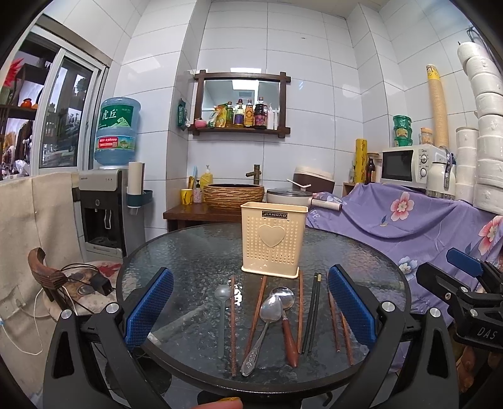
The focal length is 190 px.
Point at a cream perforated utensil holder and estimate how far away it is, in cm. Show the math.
Pixel: (273, 229)
Opposite edges: (242, 237), (302, 242)
Apparent size = sqrt((302 - 242)**2 + (242 - 237)**2) = 60 px
Physical size ~ 13.2 cm
Distance = focal length * physical size / apparent size = 190 * 13.2 / 60 = 41.8 cm
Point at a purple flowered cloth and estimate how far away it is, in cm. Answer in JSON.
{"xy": [414, 227], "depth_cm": 64.0}
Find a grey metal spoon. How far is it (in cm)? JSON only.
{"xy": [271, 310], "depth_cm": 28.4}
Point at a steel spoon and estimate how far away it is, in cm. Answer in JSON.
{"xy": [285, 294], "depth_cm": 31.8}
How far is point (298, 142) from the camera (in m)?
1.434
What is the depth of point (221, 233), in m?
0.734
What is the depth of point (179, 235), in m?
0.666
